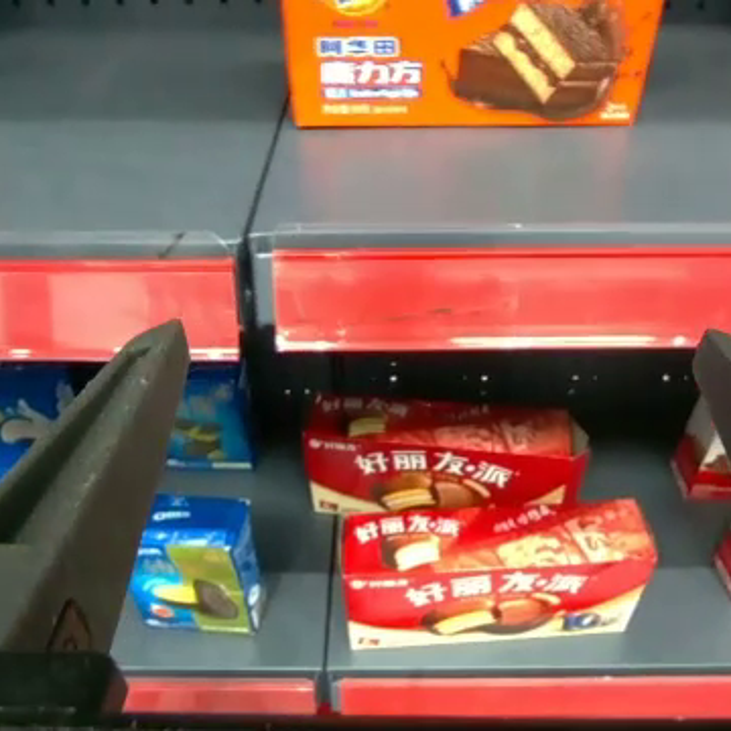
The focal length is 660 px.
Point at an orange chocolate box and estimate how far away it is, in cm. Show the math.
Location: (476, 575)
Edges: (345, 582), (655, 562)
Size in the image = √((655 - 345)² + (582 - 562)²) = 311 px
Real size ≈ 21.1 cm
Distance = focal length × real size / size in the image = 660 × 21.1 / 311 = 44.8 cm
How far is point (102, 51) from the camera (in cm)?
39.3
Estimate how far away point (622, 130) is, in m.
0.297
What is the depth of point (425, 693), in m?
0.496
